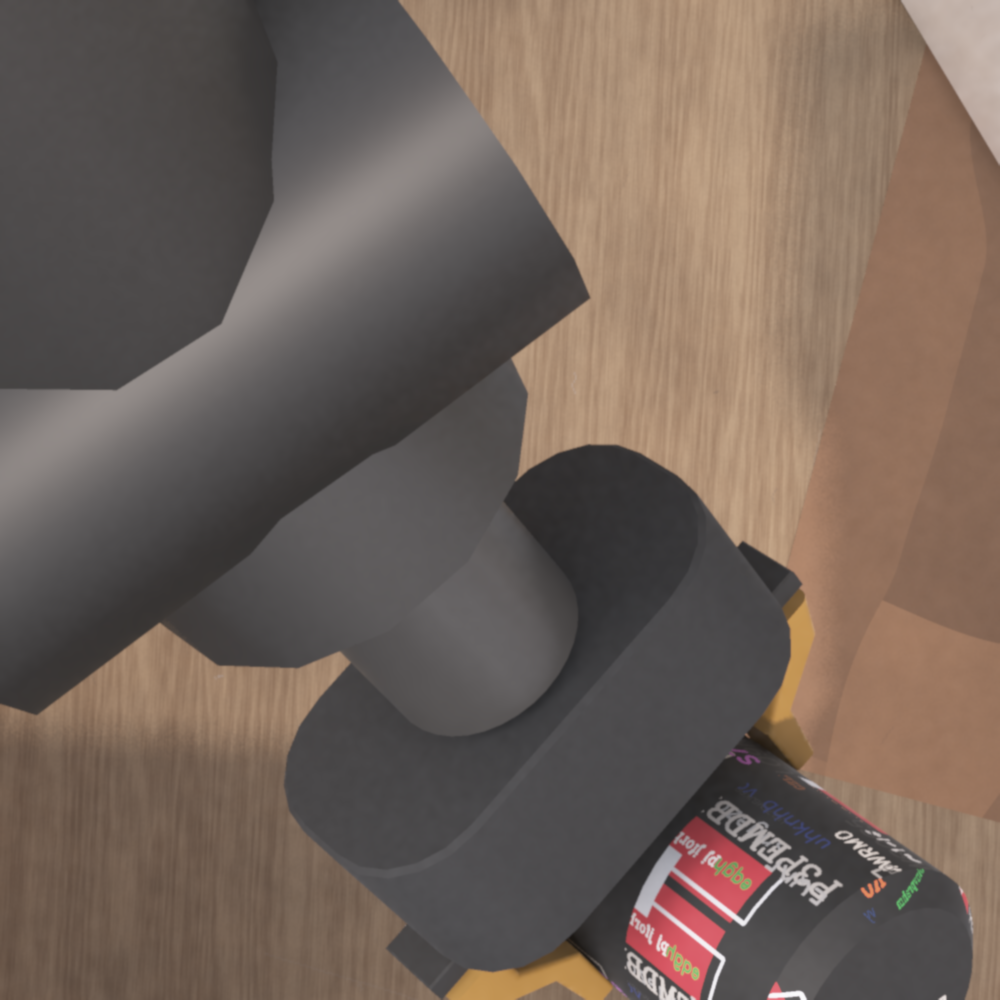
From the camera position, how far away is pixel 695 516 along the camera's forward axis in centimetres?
52.2

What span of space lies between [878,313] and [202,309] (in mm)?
482

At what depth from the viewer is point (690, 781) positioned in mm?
538

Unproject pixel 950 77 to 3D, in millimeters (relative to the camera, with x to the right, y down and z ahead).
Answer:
(145, -136, 826)

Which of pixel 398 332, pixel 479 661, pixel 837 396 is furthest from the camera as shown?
pixel 837 396

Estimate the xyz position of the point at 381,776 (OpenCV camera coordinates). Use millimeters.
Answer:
(-24, 56, 523)

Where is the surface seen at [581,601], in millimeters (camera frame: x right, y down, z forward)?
(17, 21, 523)

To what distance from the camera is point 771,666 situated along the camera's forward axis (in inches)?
21.30

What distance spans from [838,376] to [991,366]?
5.0cm

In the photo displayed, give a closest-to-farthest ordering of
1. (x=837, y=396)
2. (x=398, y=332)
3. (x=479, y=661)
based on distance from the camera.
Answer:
1. (x=398, y=332)
2. (x=479, y=661)
3. (x=837, y=396)

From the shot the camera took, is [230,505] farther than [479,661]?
No

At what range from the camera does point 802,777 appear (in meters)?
0.580

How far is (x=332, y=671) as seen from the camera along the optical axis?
83.5 centimetres

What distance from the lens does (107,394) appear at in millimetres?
389

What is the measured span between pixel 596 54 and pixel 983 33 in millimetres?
134

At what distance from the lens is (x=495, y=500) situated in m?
0.458

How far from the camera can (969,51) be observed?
2.582 ft

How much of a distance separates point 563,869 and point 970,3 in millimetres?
344

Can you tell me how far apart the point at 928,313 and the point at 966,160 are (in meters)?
0.051

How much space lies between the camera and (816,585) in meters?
0.834

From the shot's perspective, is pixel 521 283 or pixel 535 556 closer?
pixel 521 283

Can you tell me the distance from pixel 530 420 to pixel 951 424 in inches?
5.38
